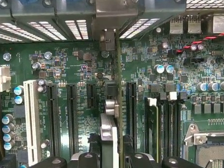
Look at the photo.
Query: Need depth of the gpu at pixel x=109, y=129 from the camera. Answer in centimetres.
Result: 13.9 cm
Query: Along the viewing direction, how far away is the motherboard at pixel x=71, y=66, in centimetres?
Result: 19.7 cm
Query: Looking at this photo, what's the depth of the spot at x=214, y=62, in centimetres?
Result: 21.1 cm
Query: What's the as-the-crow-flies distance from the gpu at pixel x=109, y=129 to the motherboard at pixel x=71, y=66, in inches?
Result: 3.4 in
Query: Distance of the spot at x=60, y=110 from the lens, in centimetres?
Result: 20.1 cm
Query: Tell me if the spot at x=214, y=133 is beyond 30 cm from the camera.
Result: nope
